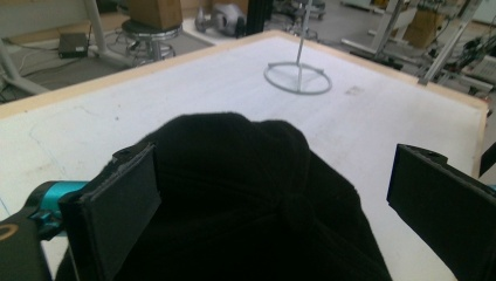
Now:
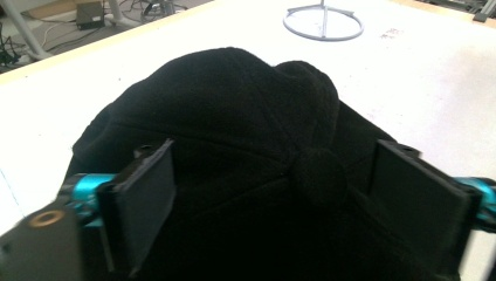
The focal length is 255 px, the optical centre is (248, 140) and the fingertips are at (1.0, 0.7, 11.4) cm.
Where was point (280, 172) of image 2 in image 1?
[271, 209]
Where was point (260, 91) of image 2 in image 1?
[255, 150]
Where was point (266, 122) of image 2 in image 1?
[260, 174]
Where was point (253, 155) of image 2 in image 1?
[252, 197]
